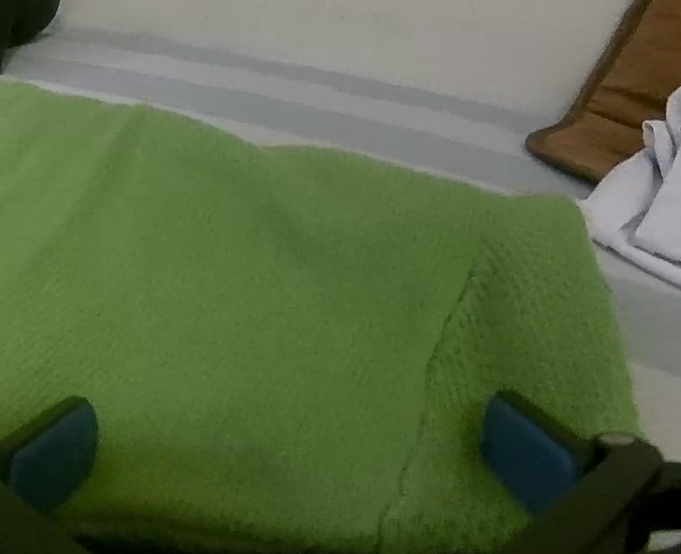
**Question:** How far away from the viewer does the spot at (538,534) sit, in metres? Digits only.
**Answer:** 0.068

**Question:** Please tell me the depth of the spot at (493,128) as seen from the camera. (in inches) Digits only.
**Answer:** 17.9

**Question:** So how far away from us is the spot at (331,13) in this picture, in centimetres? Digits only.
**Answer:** 47.1

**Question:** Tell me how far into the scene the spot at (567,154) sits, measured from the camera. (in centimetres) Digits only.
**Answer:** 39.4

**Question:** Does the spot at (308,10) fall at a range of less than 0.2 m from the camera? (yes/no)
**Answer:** No

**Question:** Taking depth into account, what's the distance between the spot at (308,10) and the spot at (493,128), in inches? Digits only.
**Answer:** 6.8

